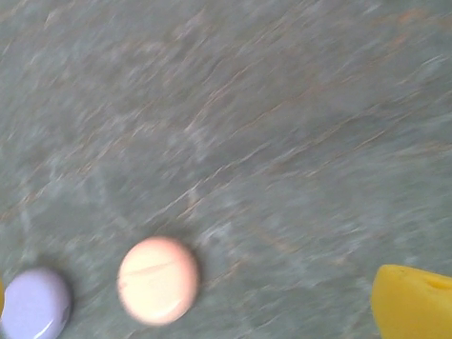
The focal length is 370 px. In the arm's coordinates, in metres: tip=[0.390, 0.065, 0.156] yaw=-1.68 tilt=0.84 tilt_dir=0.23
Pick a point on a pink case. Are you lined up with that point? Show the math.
Pink case: at (157, 281)
Spot straight below the gripper: (271, 273)
Error right in the picture ≈ -0.062 m
Error up in the picture ≈ -0.004 m
Picture right, in the arm's axes = (cos(yaw), sin(yaw)) = (cos(-1.68), sin(-1.68)) = (-0.109, -0.994)
Picture up, in the arm's axes = (-sin(yaw), cos(yaw)) = (0.994, -0.109)
Move = error right × picture right + error up × picture up = -0.062 × (-0.109, -0.994) + (-0.004) × (0.994, -0.109) = (0.003, 0.062) m
New position = tip + move = (0.390, 0.065) + (0.003, 0.062) = (0.393, 0.127) m
Length of the move = √(0.003² + 0.062²) = 0.062 m
Lined up (within 0.02 m)? 0.062 ≥ 0.02, so no
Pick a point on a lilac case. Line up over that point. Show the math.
Lilac case: at (35, 308)
Spot straight below the gripper: (271, 273)
Error right in the picture ≈ -0.149 m
Error up in the picture ≈ -0.021 m
Picture right, in the arm's axes = (cos(yaw), sin(yaw)) = (cos(-1.68), sin(-1.68)) = (-0.109, -0.994)
Picture up, in the arm's axes = (-sin(yaw), cos(yaw)) = (0.994, -0.109)
Move = error right × picture right + error up × picture up = -0.149 × (-0.109, -0.994) + (-0.021) × (0.994, -0.109) = (-0.005, 0.150) m
New position = tip + move = (0.390, 0.065) + (-0.005, 0.150) = (0.385, 0.215) m
Length of the move = √((-0.005)² + 0.150²) = 0.150 m
Lined up before the move (within 0.02 m)? 0.150 ≥ 0.02, so no
